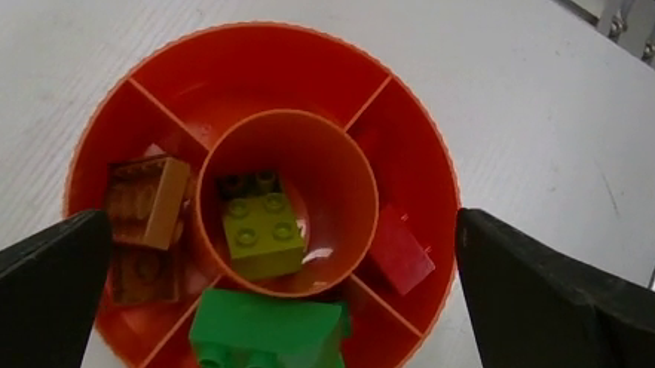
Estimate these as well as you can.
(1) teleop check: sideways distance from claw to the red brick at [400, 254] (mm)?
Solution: 44 millimetres right
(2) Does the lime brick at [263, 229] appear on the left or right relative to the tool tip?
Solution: left
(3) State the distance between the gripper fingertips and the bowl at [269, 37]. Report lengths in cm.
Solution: 10.7 centimetres
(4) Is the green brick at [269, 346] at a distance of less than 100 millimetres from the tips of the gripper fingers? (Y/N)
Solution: Y
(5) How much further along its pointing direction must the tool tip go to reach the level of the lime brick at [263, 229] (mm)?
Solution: 52 millimetres
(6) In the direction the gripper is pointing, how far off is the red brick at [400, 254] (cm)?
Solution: 3.1 centimetres
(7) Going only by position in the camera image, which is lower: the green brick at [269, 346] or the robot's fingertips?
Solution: the green brick at [269, 346]
